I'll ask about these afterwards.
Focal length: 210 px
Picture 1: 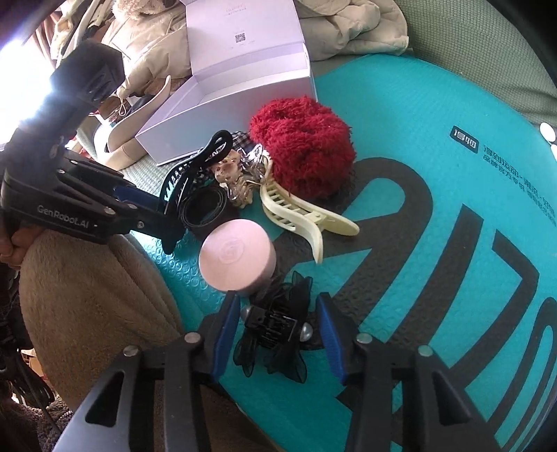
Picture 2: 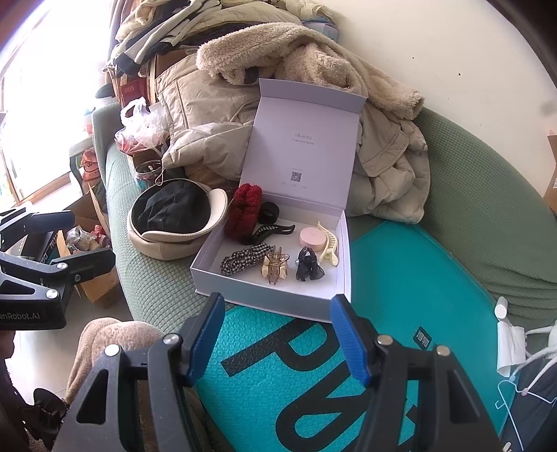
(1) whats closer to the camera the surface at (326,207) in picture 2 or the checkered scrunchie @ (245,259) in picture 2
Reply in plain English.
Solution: Pretty sure it's the checkered scrunchie @ (245,259) in picture 2.
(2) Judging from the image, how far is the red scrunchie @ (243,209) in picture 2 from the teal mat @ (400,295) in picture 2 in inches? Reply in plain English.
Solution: That's roughly 13.4 in.
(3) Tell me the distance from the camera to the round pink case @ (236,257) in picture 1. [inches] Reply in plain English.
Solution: It's 5.1 in away.
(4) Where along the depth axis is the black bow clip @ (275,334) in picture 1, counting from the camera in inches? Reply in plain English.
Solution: That's 4.4 in.
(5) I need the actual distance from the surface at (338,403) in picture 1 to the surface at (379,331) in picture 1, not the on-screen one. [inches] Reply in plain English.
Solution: Approximately 2.0 in.
